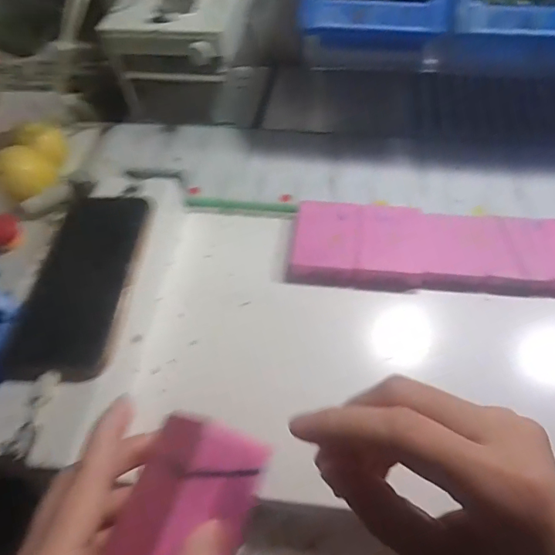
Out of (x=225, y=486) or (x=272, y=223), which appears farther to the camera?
(x=272, y=223)

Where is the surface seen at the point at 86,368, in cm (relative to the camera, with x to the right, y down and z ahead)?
(-13.1, 6.4, 32.0)

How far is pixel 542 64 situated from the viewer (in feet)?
1.357

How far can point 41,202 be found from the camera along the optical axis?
45.2 centimetres

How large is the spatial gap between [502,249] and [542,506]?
293 millimetres

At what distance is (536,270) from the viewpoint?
1.192ft

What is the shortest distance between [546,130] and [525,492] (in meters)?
0.481

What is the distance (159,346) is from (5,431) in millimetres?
114

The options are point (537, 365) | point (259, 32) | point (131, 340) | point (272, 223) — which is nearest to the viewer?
point (131, 340)

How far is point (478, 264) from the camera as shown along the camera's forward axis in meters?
0.373

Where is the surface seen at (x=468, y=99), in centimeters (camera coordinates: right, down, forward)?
(23.6, -21.8, 52.8)

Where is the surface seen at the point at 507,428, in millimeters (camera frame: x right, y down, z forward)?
(80, 52, 146)

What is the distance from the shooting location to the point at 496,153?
0.465 metres

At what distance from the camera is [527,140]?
0.473m

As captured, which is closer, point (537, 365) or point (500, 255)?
point (500, 255)

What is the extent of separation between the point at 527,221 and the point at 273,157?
264mm

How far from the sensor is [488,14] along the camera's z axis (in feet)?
1.162

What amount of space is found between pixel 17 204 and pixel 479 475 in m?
0.457

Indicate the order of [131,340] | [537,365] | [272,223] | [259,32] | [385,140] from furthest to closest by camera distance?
[537,365], [259,32], [385,140], [272,223], [131,340]

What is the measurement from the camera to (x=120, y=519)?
0.667 feet

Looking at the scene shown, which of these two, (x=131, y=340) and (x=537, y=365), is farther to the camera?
(x=537, y=365)

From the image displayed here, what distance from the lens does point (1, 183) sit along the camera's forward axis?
43.8 centimetres

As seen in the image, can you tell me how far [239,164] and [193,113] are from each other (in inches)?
6.65
